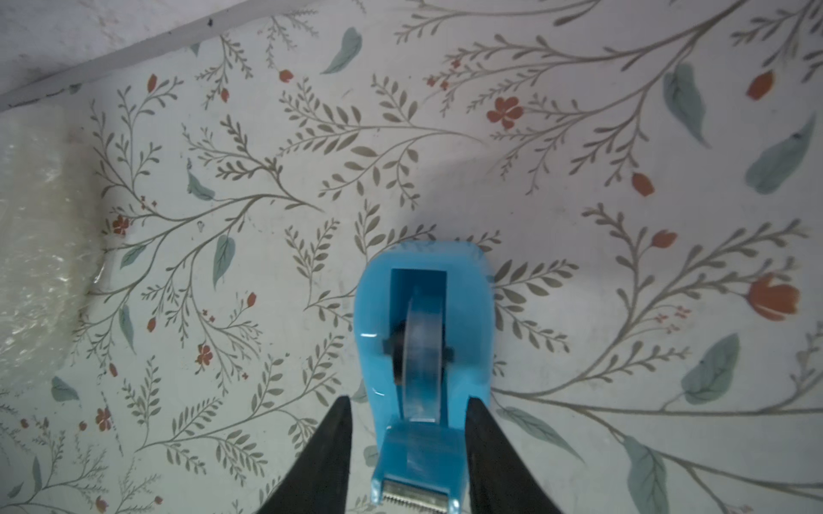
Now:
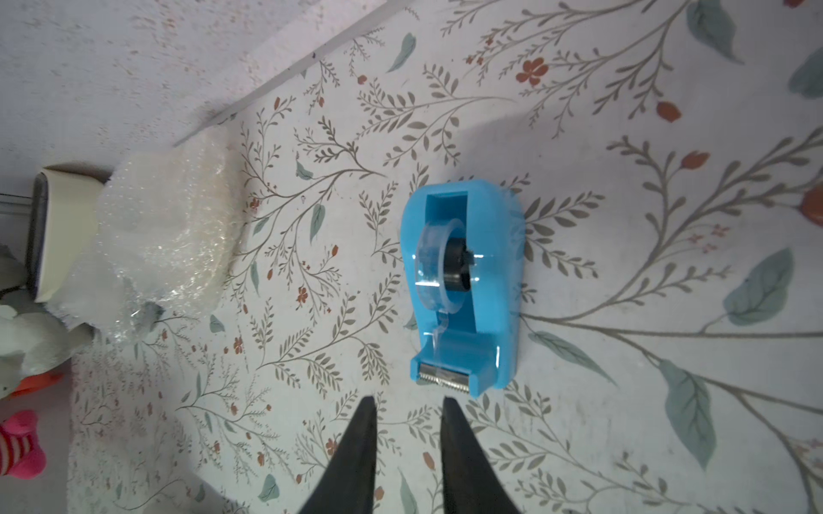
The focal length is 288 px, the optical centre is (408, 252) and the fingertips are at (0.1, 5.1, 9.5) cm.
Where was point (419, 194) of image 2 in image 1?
[380, 262]
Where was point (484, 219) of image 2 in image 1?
[467, 306]
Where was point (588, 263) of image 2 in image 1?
[560, 336]
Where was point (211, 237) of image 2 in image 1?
[42, 279]
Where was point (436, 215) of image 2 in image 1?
[401, 287]
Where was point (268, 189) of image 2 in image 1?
[144, 206]
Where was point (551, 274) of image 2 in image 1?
[521, 346]
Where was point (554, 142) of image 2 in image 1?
[528, 199]
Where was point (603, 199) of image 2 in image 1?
[577, 269]
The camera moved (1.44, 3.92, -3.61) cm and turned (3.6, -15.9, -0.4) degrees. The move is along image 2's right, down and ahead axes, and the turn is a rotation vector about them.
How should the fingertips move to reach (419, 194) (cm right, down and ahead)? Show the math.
In image 1: (380, 262)
Lens distortion: small
Without the rotation = (380, 262) rotated by (-3.6, 15.9, 0.4) degrees = (461, 281)
Parallax in y = 281 - 194 = 87 px
Pixels from centre = 281 - 252 = 29 px
Depth = (focal length * move down - pixels from centre * move ahead) / parallax = (288 * 3.92 - 29 * (-3.61)) / 87 = (1128.96 - (-104.69)) / 87 = 1233.65 / 87 = 14.2 cm
Right of the camera ~ 0.6 cm
Down from the camera ~ -2.7 cm
Offset = (right, down, depth) - fingertips = (0.6, -2.7, 14.2) - (0.1, 5.1, 9.5) = (0.5, -7.8, 4.7) cm
Would the fingertips close on that exact spot? no
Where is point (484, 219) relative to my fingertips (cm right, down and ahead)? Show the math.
In image 1: (467, 306)
Lens distortion: small
Without the rotation = (467, 306) rotated by (-3.6, 15.9, 0.4) degrees = (559, 333)
Parallax in y = 333 - 219 = 114 px
Pixels from centre = 333 - 252 = 81 px
Depth = (focal length * move down - pixels from centre * move ahead) / parallax = (288 * 3.92 - 81 * (-3.61)) / 114 = (1128.96 - (-292.41)) / 114 = 1421.37 / 114 = 12.5 cm
Right of the camera = (x - centre x) * depth / focal length = (484 - 408) * 12.5 / 288 = 3.3 cm
Down from the camera = (y - centre y) * depth / focal length = (219 - 252) * 12.5 / 288 = -1.4 cm
Offset = (right, down, depth) - fingertips = (3.3, -1.4, 12.5) - (0.1, 5.1, 9.5) = (3.2, -6.5, 3.0) cm
Would the fingertips close on that exact spot? no
